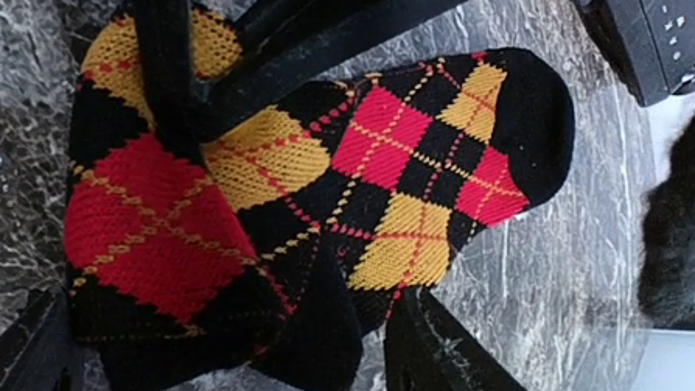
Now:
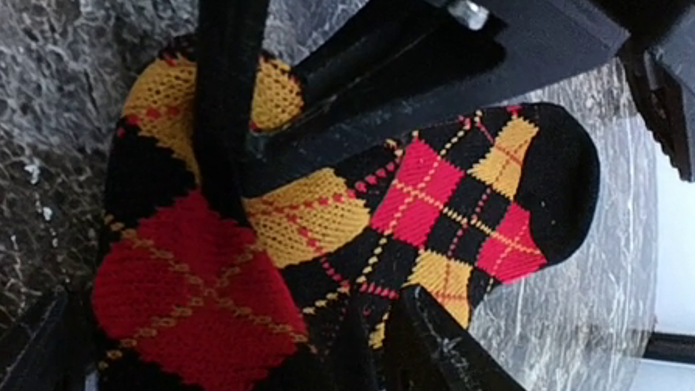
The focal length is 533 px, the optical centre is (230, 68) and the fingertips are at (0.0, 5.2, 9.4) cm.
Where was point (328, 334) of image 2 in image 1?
[302, 272]
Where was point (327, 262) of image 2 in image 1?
[293, 203]
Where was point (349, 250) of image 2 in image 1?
[313, 190]
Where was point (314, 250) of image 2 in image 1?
[277, 189]
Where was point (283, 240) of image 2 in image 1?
[245, 181]
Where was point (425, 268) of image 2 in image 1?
[398, 210]
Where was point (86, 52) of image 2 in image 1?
[28, 15]
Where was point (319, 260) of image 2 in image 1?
[284, 201]
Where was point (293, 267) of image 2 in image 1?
[258, 207]
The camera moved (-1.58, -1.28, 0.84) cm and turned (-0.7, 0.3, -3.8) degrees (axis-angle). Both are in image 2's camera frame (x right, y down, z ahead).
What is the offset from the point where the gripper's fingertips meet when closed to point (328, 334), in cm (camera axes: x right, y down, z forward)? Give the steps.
Match in image 1: (302, 272)
Lens distortion: too large to triangulate
Depth ≈ 12.1 cm
Right of the camera ≈ 2.5 cm
Down from the camera ≈ 6.7 cm
From the fingertips = (right, down, depth) − fingertips = (2.5, 6.7, 12.1) − (0.0, 5.2, 9.4) = (2.5, 1.5, 2.7) cm
Is that point where the fingertips would close? no
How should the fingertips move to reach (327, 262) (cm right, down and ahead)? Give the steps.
Match in image 1: (293, 203)
Lens distortion: small
With the camera's turn undone = (293, 203) rotated by (0.7, -0.3, 3.8) degrees = (281, 200)
Shift in y = 200 − 262 = -62 px
Pixels from centre = 200 − 68 = 132 px
Depth = (focal length × move down − pixels from centre × move ahead) / shift = (533 × (-1.28) − 132 × 0.84) / (-62) = (-682.24 − 110.88) / (-62) = -793.12 / (-62) = 12.8 cm
Right of the camera ≈ 2.5 cm
Down from the camera ≈ 4.9 cm
From the fingertips = (right, down, depth) − fingertips = (2.5, 4.9, 12.8) − (0.0, 5.2, 9.4) = (2.5, -0.3, 3.4) cm
Is that point where the fingertips would close? no
